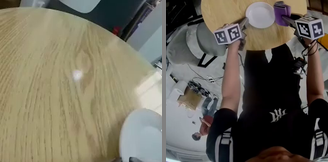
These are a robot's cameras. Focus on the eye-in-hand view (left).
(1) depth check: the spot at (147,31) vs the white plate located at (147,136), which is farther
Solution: spot at (147,31)
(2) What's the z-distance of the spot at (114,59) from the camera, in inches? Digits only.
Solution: 9.4
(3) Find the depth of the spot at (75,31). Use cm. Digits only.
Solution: 25.1
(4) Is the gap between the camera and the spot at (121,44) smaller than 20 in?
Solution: yes
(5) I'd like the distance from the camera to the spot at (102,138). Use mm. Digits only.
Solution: 106
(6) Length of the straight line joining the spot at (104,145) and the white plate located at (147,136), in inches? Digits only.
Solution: 2.8
